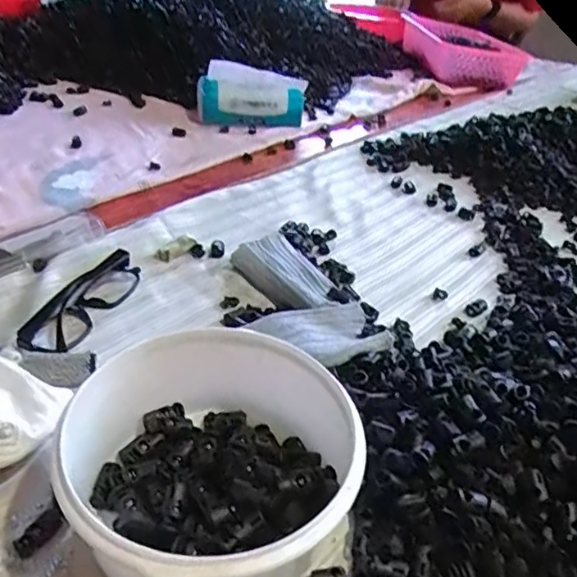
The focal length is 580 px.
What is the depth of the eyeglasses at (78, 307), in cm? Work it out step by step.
Edge pixels: (23, 349), (128, 251)
Real size ≈ 12.3 cm
Size in pixels = √((128 - 23)² + (349 - 251)²) = 144 px
Distance from the camera = focal length · real size / size in pixels = 580 · 12.3 / 144 = 49.5 cm
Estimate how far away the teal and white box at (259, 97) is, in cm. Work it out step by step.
Edge pixels: (196, 89), (303, 107)
Real size ≈ 18.2 cm
Size in pixels = √((303 - 196)² + (107 - 89)²) = 109 px
Distance from the camera = focal length · real size / size in pixels = 580 · 18.2 / 109 = 96.8 cm
